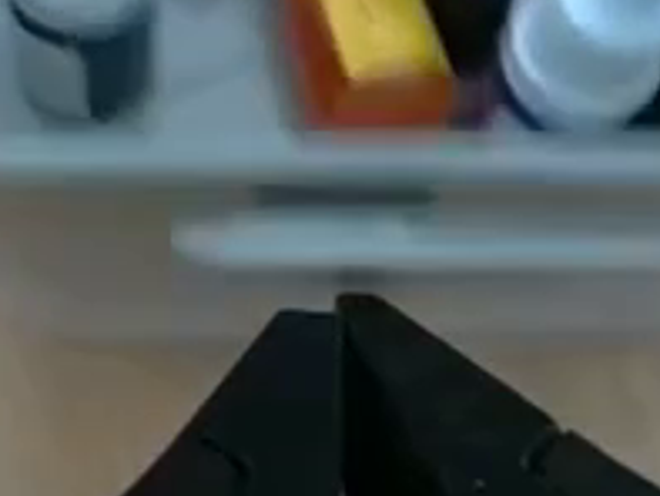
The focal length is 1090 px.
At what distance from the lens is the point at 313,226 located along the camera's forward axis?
9.5cm

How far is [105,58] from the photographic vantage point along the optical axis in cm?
13.7

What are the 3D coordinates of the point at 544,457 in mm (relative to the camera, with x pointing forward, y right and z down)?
(76, 14, 14)

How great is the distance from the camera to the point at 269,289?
0.391 feet

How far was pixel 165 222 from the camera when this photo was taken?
9.4cm

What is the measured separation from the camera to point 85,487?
0.14 metres

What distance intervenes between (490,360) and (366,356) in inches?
2.36

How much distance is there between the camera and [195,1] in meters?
0.16

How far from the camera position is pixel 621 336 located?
15.0cm

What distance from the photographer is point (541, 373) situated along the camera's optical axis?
5.93 inches

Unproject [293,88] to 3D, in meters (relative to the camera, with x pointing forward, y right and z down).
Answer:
(0.153, -0.005, -0.022)

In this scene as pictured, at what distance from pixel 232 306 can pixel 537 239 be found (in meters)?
0.04

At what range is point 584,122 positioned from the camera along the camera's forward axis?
0.13 m

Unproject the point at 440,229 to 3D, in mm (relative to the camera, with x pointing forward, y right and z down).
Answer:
(101, 10, -2)
